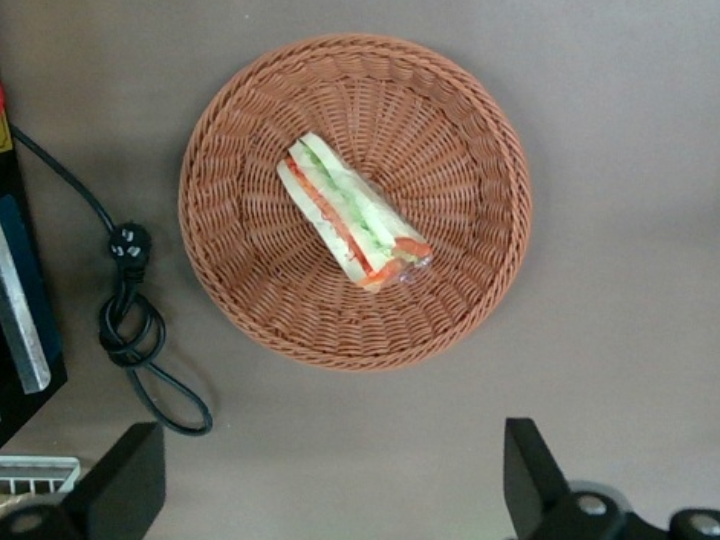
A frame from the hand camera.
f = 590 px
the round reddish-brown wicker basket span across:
29.4 centimeters
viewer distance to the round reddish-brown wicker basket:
51.4 centimeters
